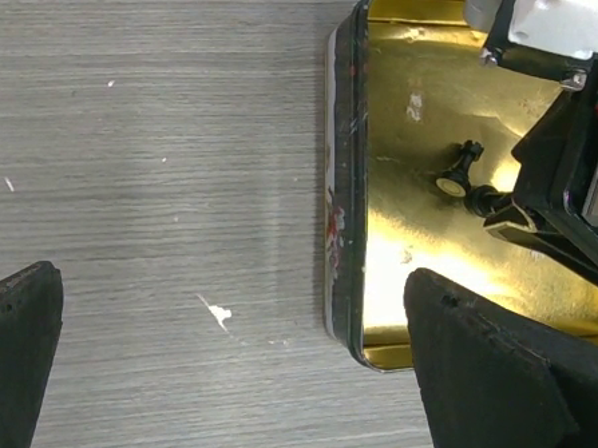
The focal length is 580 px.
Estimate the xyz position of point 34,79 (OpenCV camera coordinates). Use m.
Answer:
(-0.129, -0.070, 0.267)

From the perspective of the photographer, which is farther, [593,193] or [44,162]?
[44,162]

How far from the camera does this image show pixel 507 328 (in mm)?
102

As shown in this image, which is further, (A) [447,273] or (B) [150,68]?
(A) [447,273]

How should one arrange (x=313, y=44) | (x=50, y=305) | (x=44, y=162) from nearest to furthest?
(x=50, y=305), (x=44, y=162), (x=313, y=44)

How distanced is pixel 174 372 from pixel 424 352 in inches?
7.29

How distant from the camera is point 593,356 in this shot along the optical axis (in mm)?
90

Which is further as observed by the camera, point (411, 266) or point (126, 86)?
point (411, 266)

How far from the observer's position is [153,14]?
279 millimetres

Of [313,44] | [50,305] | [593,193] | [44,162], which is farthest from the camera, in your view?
[313,44]

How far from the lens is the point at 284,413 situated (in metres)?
0.304

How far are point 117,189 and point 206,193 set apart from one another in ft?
0.146

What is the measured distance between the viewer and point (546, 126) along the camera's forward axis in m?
0.251

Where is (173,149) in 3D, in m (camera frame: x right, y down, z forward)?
(-0.063, -0.038, 0.285)

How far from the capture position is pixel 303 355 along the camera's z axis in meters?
0.306

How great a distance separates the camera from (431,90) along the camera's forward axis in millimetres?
313

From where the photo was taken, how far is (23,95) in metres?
0.266

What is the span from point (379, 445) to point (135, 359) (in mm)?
139

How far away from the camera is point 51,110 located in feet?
0.884

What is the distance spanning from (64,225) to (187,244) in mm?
61

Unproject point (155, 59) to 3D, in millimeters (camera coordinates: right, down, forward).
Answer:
(-72, -82, 281)

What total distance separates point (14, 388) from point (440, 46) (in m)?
0.272

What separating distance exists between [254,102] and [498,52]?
0.165m
